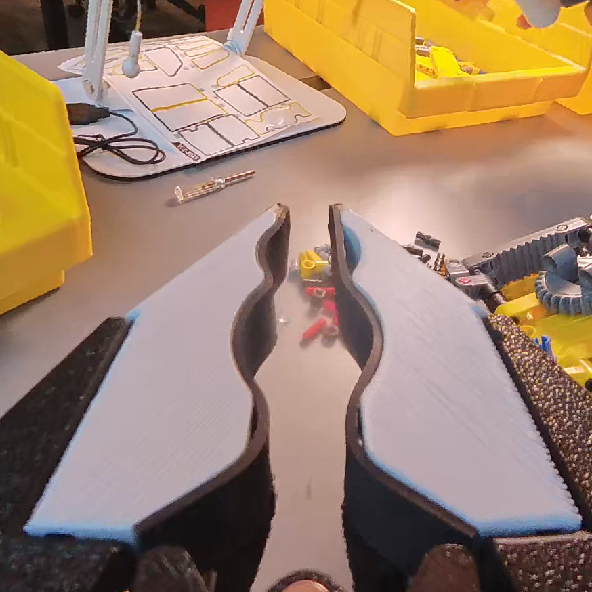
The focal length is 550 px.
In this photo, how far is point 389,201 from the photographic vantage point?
0.38m

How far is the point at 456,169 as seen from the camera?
422 millimetres

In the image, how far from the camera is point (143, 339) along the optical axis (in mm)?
93

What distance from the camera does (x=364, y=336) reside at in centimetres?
10.3

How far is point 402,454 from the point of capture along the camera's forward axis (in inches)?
2.87

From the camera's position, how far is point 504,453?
0.07m

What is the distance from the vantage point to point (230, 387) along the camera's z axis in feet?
0.27

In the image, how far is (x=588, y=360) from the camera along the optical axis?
6.17 inches

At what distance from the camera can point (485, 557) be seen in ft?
0.21
